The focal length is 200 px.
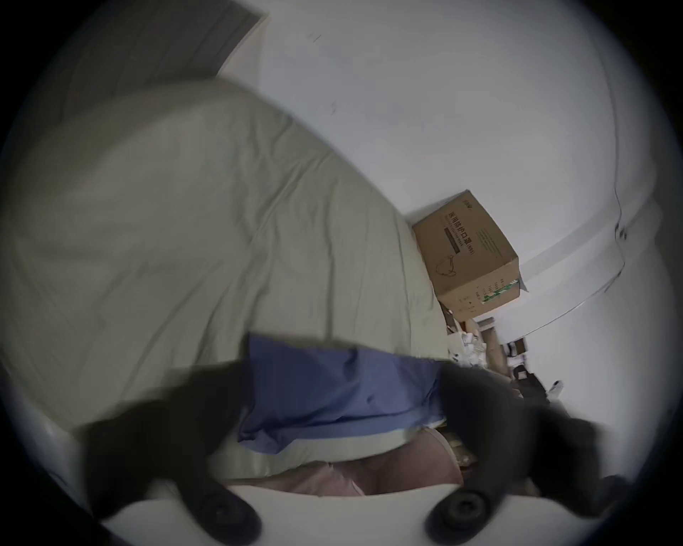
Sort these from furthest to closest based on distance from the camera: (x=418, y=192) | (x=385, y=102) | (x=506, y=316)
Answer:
(x=506, y=316) → (x=418, y=192) → (x=385, y=102)

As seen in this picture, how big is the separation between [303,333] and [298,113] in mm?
1015

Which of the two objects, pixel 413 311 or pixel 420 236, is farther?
pixel 420 236

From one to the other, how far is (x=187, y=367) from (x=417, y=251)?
46.15 inches

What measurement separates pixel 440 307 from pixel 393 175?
31.90 inches

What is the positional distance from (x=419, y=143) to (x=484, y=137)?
430mm

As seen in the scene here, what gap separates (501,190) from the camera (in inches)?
42.56

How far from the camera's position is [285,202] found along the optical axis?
39.5 centimetres

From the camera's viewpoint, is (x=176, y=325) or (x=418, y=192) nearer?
(x=176, y=325)

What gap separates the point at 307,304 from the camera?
31.6 cm

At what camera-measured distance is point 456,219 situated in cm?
112.9

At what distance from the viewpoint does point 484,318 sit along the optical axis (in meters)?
2.497

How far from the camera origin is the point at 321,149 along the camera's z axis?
2.450 ft

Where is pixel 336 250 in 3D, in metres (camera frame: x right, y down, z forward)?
(-0.012, -0.053, 0.452)

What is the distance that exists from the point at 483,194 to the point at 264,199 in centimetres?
145.7

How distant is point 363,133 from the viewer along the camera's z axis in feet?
2.881

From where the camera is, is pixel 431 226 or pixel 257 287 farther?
pixel 431 226

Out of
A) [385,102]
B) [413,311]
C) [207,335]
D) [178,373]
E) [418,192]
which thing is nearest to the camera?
[178,373]

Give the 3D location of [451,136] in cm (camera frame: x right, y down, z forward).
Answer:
(61.1, -76.9, 85.3)

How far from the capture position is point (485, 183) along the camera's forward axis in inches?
41.81

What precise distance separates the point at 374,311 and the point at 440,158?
104.8 cm

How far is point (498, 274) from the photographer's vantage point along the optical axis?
0.855 metres

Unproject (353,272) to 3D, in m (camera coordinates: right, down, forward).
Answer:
(0.027, -0.004, 0.463)
